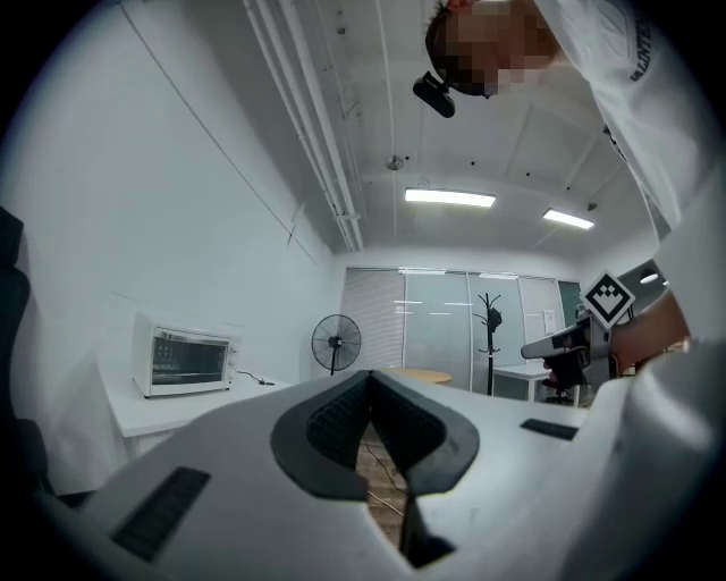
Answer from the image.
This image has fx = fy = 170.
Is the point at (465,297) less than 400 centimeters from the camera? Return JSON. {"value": true}
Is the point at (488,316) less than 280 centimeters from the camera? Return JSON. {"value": true}
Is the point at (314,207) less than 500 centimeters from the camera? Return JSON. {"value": true}
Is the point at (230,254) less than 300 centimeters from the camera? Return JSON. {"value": true}
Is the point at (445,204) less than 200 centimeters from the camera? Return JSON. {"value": false}
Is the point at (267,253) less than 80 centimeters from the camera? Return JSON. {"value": false}
